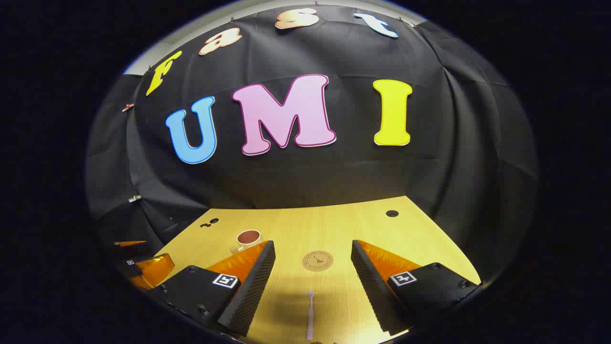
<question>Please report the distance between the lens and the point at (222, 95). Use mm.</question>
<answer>464</answer>
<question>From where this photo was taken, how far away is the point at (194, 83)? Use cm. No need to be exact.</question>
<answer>42</answer>
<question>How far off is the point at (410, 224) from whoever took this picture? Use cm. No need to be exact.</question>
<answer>43</answer>
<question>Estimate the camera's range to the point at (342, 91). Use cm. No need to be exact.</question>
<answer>46</answer>
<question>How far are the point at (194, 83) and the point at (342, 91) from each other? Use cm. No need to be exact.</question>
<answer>64</answer>
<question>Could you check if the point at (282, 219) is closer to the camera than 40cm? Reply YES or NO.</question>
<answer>NO</answer>
